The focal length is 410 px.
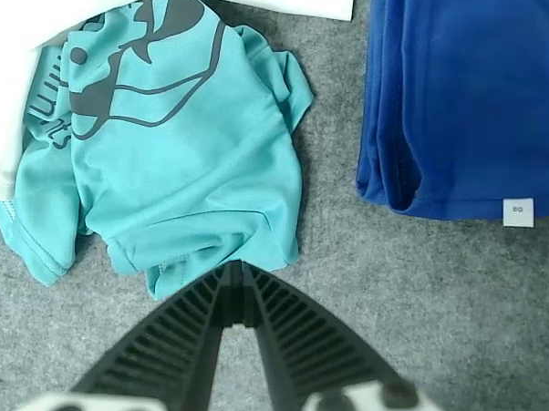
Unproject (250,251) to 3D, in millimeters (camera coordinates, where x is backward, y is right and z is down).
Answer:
(-254, -15, 29)

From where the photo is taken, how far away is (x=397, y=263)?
25.9 cm

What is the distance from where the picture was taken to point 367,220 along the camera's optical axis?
0.856ft

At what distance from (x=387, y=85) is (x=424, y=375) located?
0.178m

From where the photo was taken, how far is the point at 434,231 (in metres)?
0.256

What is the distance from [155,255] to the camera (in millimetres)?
258

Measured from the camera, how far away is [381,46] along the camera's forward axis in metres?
0.238

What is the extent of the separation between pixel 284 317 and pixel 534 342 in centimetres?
22.0

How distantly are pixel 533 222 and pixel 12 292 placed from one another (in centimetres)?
35.6

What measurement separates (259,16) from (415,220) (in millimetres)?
163

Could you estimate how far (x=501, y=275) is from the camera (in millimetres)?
251

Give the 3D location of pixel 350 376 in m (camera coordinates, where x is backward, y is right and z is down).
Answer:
(-0.082, 0.015, 0.034)

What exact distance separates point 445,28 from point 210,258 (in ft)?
0.612

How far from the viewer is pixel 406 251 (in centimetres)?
25.8

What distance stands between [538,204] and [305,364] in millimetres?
204

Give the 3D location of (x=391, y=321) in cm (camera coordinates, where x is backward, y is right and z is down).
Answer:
(-26.1, 7.3, 7.3)

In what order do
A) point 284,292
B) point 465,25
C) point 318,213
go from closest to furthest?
1. point 284,292
2. point 465,25
3. point 318,213

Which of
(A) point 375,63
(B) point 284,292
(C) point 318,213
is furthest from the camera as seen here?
(C) point 318,213

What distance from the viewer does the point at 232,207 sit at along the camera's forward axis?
0.817 feet

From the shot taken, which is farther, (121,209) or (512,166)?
(121,209)

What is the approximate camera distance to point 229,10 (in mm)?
265

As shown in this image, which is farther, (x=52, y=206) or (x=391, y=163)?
(x=52, y=206)
